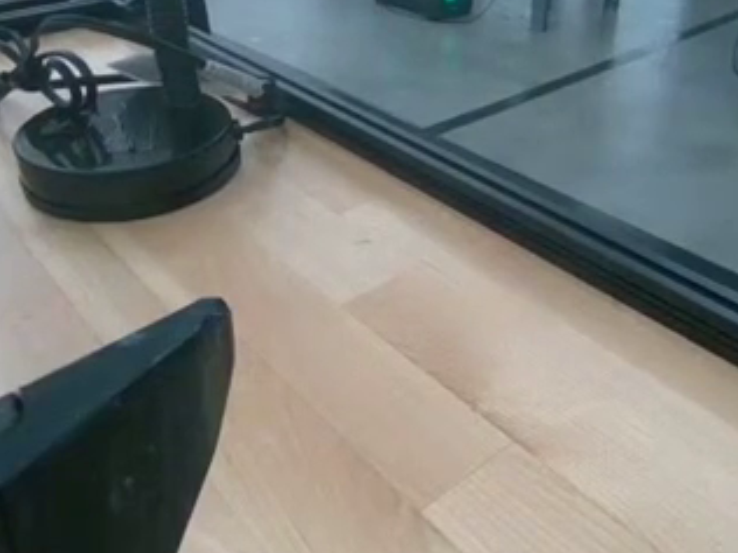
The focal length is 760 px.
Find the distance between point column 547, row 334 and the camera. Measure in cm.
Around 33.9 cm.

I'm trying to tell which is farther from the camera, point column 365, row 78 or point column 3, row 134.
Point column 365, row 78.

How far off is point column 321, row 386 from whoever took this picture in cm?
Around 31.7 cm.

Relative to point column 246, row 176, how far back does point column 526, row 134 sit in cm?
Around 188.1 cm.

